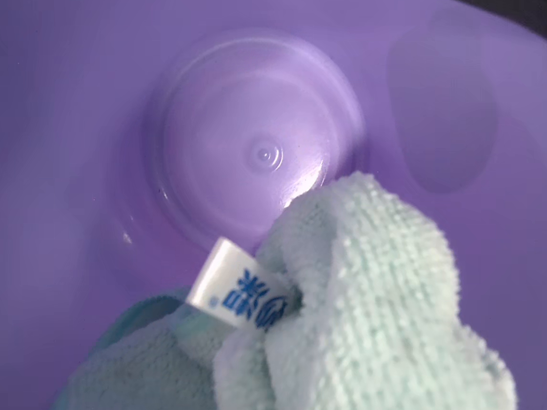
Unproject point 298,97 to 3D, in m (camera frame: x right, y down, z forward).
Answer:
(0.015, -0.058, 0.183)

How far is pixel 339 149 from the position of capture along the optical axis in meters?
0.191

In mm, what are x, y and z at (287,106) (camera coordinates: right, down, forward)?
(9, -53, 183)

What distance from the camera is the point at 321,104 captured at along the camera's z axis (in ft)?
0.603

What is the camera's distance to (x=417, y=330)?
0.057 m

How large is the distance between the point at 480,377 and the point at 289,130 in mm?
152

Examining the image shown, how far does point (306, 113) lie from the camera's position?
0.184 m

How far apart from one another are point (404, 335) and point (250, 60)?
158 millimetres

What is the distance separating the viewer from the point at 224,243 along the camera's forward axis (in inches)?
2.65

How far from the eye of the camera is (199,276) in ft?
0.222

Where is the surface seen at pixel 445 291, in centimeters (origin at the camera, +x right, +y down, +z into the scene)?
(3.5, 1.6, 6.0)

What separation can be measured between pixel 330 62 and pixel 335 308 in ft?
0.483

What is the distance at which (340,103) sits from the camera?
0.183 metres

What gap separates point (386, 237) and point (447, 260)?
0.045 ft

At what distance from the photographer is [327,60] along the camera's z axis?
0.174 m

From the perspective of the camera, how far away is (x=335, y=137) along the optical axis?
0.189 m
